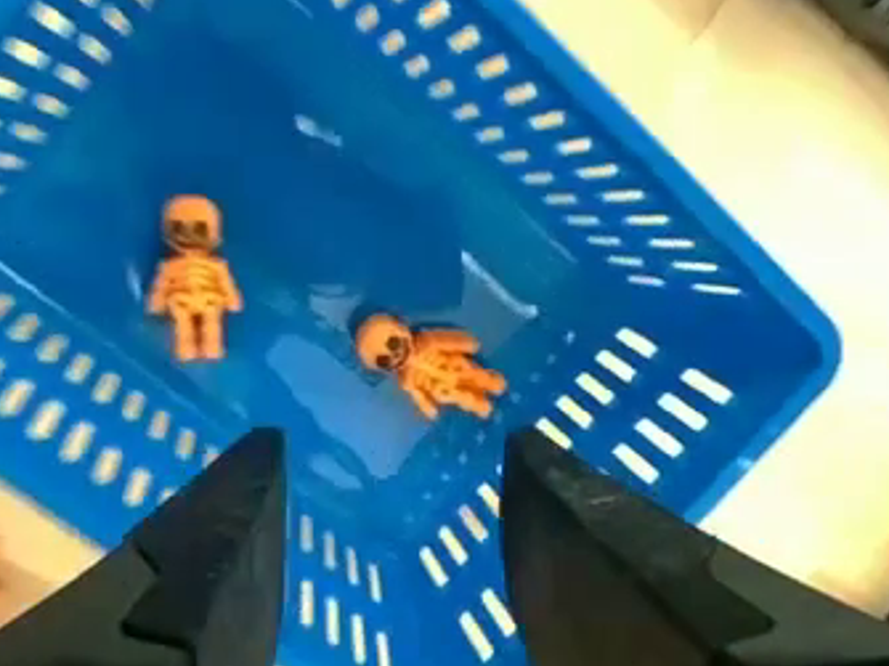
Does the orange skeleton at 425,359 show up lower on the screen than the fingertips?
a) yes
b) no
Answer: b
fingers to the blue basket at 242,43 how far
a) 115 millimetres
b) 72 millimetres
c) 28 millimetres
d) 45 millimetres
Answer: a
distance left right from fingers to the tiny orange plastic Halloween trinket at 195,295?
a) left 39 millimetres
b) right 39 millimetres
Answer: a
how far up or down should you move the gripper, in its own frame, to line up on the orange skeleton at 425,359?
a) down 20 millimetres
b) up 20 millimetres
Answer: a
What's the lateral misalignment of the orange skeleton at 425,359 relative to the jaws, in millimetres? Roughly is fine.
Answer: right 12 millimetres
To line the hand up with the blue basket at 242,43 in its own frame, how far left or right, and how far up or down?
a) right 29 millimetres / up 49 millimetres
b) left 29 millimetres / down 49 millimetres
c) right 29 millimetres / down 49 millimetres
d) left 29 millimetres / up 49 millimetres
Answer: d
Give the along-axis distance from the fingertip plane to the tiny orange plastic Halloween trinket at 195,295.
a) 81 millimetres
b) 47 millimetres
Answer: a
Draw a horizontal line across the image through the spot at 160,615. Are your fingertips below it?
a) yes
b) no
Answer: b
